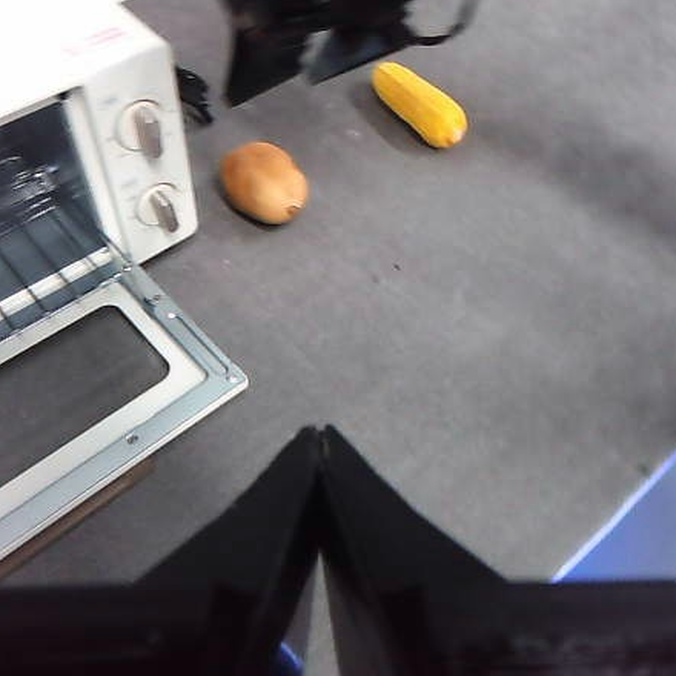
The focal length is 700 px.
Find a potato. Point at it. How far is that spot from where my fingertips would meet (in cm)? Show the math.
Where the fingertips would meet: pixel (323, 475), depth ≈ 12.3 cm
Potato: pixel (261, 183), depth ≈ 59.4 cm
Forward = object depth − fingertip depth = 59.4 − 12.3 = 47.1 cm
Right of the fingertips ≈ -4.8 cm
Down from the fingertips ≈ -13.6 cm
Distance = √(forward² + right² + down²) = √(47.1² + (-4.8)² + (-13.6)²) = 49.3 cm
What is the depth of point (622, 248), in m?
0.63
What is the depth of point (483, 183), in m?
0.67
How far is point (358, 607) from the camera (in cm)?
8.5
